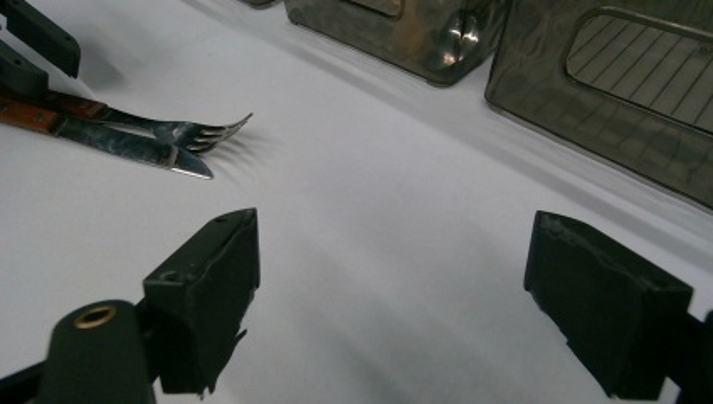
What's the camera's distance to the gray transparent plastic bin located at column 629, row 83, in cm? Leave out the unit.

20.2

